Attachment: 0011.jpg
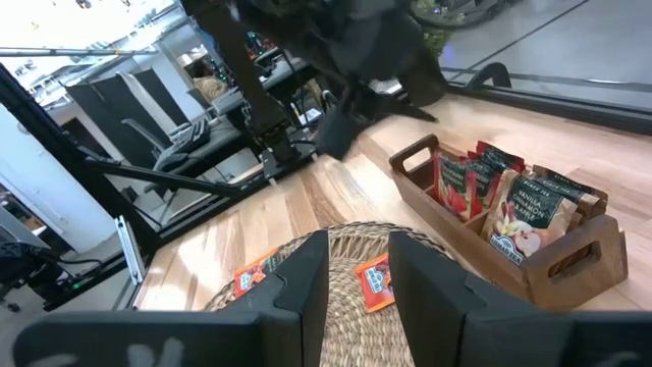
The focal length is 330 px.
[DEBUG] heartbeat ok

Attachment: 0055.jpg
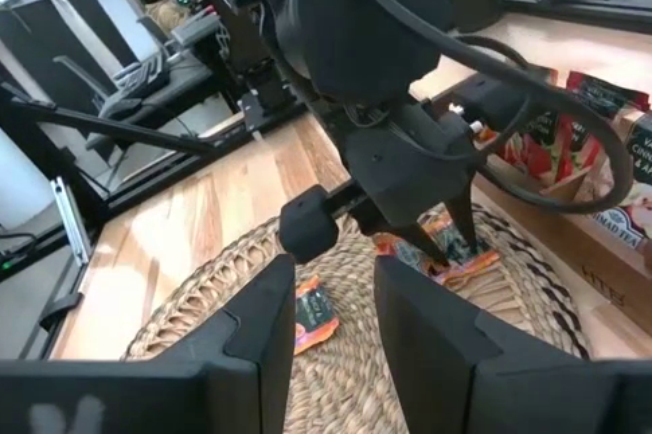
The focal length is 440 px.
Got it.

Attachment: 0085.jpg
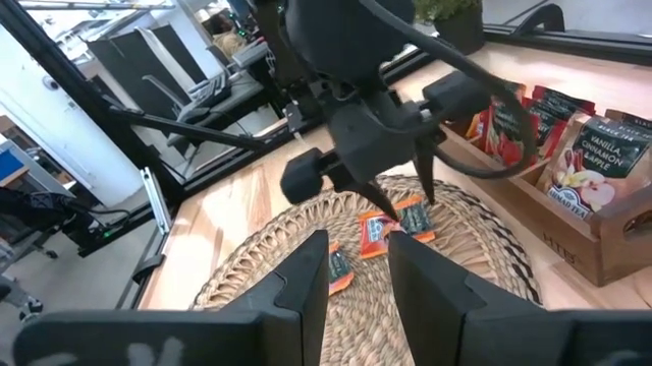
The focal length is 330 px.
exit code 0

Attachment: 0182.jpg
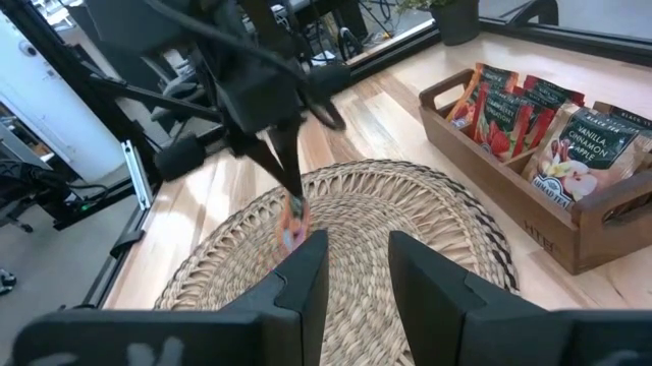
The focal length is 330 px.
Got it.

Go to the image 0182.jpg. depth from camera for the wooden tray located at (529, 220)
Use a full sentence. The camera is separated from the wooden tray located at (529, 220) by 0.246 metres.
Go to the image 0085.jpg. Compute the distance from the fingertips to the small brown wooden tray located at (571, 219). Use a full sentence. The distance from the fingertips to the small brown wooden tray located at (571, 219) is 0.178 metres.
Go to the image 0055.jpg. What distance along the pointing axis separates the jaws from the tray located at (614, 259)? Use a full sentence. Counting only the direction the gripper points, the tray located at (614, 259) is ahead of the jaw tips by 0.095 metres.
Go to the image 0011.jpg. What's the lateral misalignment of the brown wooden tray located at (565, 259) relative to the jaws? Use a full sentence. Laterally, the brown wooden tray located at (565, 259) lies away from the gripper tips by 0.148 metres right.
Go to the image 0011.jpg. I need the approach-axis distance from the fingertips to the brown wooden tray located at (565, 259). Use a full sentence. The brown wooden tray located at (565, 259) lies ahead of the gripper tips, along the gripper axis, by 0.093 metres.
